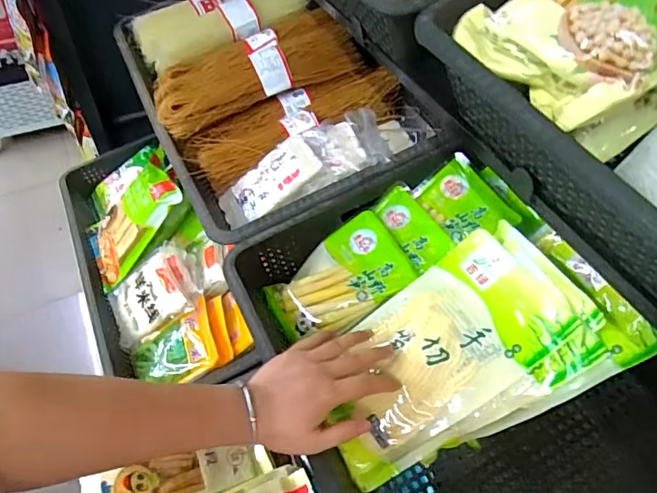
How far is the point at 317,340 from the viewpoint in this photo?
0.485 m

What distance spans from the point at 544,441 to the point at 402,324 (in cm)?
18.6

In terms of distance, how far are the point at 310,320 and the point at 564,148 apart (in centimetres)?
33.2

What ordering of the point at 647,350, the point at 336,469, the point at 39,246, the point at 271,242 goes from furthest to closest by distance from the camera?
the point at 39,246 → the point at 271,242 → the point at 336,469 → the point at 647,350

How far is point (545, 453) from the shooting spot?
19.60 inches

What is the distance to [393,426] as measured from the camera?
0.477m

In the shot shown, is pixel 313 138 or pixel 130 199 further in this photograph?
pixel 130 199

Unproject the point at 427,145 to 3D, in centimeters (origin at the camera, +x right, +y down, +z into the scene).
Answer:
(12.9, -13.4, 63.4)

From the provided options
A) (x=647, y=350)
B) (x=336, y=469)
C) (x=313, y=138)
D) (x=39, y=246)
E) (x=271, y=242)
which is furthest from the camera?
(x=39, y=246)

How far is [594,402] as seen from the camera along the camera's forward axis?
0.520 m

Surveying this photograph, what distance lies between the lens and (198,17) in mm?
773

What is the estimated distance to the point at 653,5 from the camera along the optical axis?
334 mm

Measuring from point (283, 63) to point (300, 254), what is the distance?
304 millimetres

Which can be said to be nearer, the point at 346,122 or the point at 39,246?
the point at 346,122

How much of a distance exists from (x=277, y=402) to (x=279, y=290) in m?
0.188

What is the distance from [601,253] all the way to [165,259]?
25.14 inches

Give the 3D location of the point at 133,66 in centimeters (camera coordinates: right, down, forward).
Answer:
(-32.2, -29.6, 77.0)

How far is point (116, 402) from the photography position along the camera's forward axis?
1.201 ft

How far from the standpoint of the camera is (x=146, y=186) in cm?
80.3

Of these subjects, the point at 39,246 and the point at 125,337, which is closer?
the point at 125,337

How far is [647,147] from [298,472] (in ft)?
1.693

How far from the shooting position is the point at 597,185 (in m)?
0.328

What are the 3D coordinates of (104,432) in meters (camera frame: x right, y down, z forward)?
(-0.170, 0.141, 0.355)
